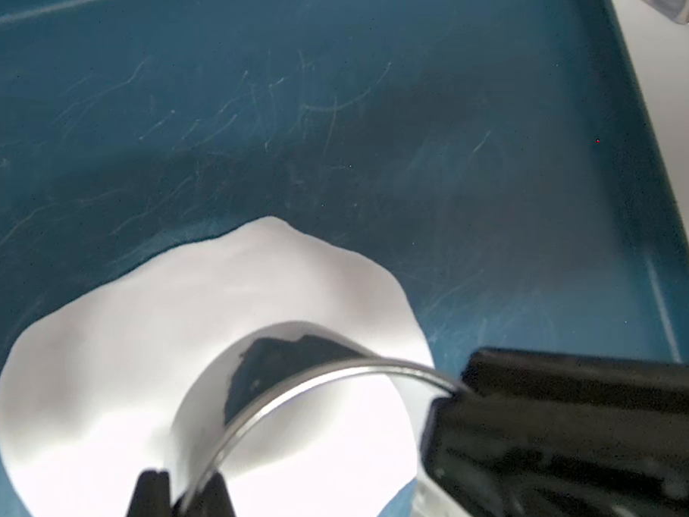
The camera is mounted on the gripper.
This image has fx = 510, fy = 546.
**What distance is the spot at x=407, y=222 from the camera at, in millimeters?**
192 mm

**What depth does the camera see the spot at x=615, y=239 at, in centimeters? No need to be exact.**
23 cm

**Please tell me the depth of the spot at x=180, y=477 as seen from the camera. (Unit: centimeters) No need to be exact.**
9 cm

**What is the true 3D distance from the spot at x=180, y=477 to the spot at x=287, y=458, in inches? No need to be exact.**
3 in

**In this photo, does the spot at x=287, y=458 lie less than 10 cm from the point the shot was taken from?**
no

